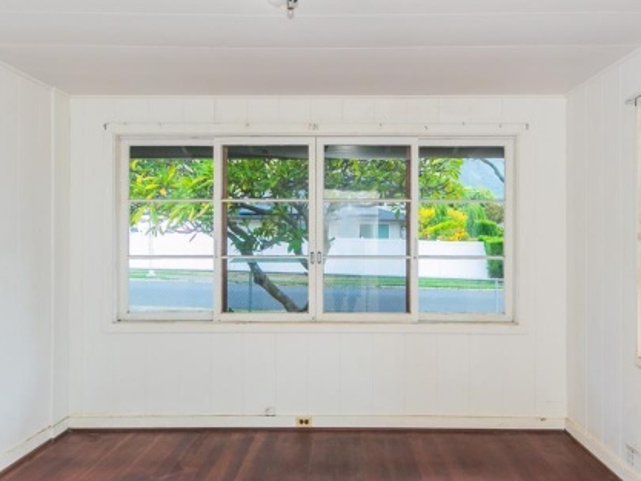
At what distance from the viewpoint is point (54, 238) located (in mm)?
4019

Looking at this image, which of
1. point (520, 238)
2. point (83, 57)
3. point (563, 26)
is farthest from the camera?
point (520, 238)

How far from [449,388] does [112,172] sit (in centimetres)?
297

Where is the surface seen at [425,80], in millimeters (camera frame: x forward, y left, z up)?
(3627, -695, 1061)

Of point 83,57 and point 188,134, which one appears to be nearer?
point 83,57

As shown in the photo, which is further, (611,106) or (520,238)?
(520,238)

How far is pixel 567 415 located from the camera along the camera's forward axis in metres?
4.00

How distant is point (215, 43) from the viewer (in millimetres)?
2957

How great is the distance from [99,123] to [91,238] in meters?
0.86

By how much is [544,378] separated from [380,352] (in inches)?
47.9

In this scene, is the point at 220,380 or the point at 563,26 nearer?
the point at 563,26

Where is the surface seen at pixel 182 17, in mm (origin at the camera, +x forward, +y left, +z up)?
(2596, 645, 1048)

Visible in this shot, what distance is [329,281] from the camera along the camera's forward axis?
13.9 feet

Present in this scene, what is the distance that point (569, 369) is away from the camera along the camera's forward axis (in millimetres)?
3995

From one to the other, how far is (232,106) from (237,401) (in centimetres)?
218

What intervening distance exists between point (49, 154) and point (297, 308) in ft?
6.79

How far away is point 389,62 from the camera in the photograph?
3232 millimetres

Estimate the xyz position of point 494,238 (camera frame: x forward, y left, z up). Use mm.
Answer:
(4168, -1317, 17)

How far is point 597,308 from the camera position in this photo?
3545mm

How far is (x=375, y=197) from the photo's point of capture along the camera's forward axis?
4.20 metres

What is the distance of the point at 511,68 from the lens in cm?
336

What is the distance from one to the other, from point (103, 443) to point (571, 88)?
408cm

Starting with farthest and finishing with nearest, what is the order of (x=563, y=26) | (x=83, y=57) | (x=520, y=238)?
(x=520, y=238) > (x=83, y=57) > (x=563, y=26)
